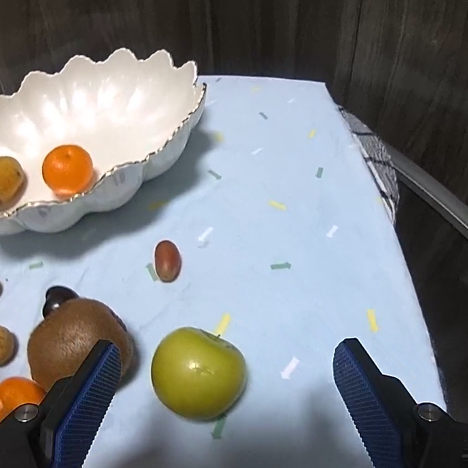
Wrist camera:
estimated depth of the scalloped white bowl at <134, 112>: 14.1 inches.
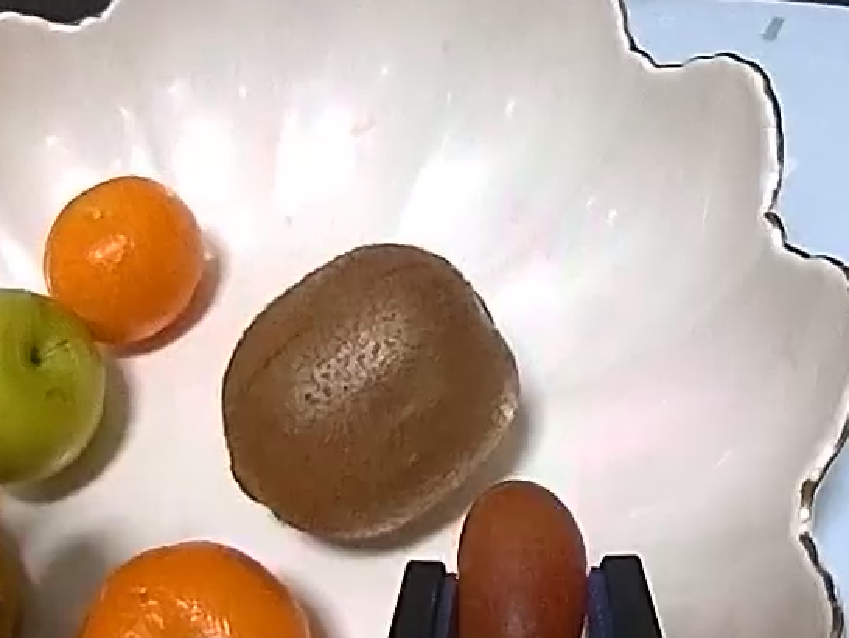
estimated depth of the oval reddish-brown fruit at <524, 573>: 4.6 inches.
